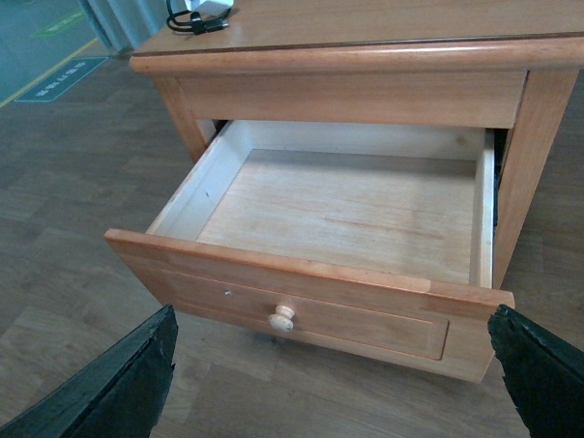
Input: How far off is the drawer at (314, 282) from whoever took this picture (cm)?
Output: 31.8 cm.
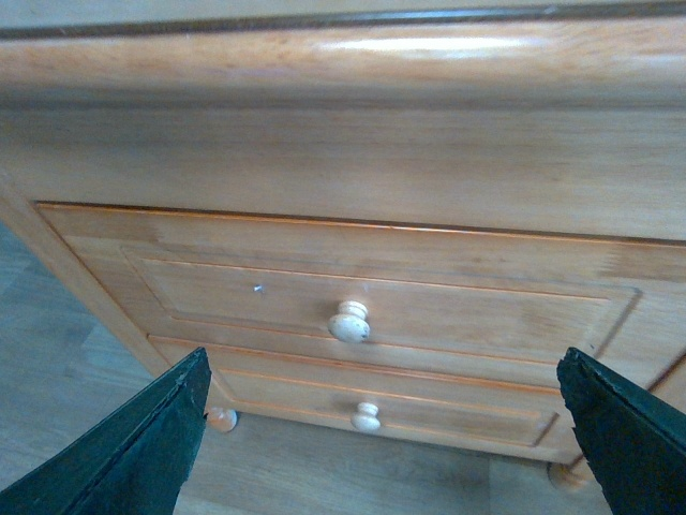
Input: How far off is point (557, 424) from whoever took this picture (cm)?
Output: 32.8 cm.
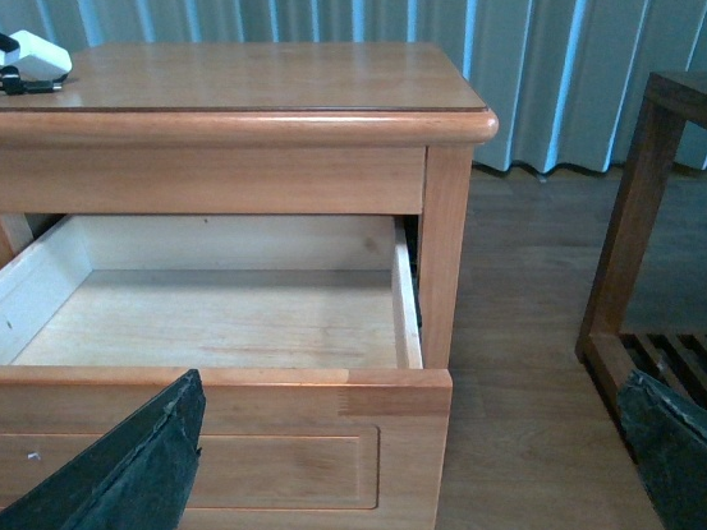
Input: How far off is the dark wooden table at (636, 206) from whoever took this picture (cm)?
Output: 72.2 cm.
